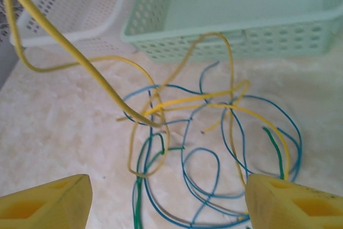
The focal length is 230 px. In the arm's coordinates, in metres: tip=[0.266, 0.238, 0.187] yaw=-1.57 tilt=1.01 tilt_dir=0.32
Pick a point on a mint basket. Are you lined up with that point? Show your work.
Mint basket: pixel (242, 41)
Going straight down, the gripper lands at: (243, 205)
Error right in the image ≈ 0.033 m
Error up in the image ≈ 0.167 m
Image right, in the arm's axes = (cos(yaw), sin(yaw)) = (cos(-1.57), sin(-1.57)) = (0.001, -1.000)
Image up, in the arm's axes = (-sin(yaw), cos(yaw)) = (1.000, 0.001)
Move = error right × image right + error up × image up = 0.033 × (0.001, -1.000) + 0.167 × (1.000, 0.001) = (0.167, -0.033) m
New position = tip + move = (0.266, 0.238) + (0.167, -0.033) = (0.433, 0.205) m
Length of the move = √(0.167² + (-0.033)²) = 0.170 m
Lined up (within 0.02 m)? 0.170 ≥ 0.02, so no
